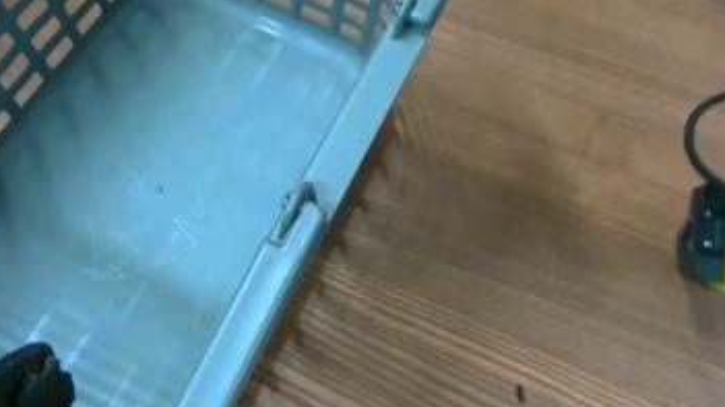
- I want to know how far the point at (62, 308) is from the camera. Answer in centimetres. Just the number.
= 46.5
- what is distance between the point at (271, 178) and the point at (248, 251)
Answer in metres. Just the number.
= 0.058
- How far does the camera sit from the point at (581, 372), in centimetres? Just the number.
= 50.2
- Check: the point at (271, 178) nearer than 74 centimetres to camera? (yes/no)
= yes
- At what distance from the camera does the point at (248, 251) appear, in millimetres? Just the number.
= 488
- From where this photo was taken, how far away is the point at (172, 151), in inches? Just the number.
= 20.1
